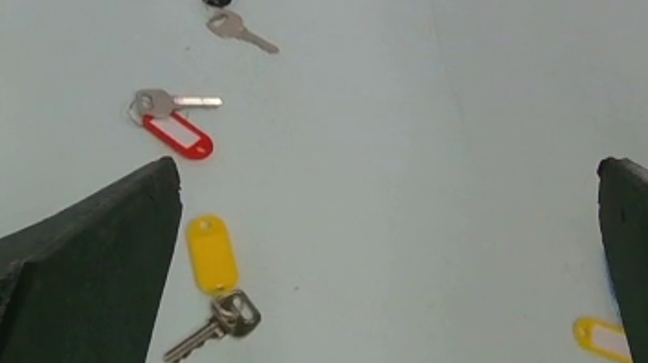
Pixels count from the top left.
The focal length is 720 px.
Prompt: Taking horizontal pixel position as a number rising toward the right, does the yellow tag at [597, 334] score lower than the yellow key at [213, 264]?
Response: no

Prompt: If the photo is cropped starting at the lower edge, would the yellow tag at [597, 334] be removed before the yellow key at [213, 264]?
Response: yes

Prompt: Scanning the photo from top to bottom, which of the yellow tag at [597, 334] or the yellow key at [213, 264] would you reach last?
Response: the yellow tag

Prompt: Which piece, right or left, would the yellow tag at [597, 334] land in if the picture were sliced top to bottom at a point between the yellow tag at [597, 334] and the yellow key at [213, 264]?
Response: right

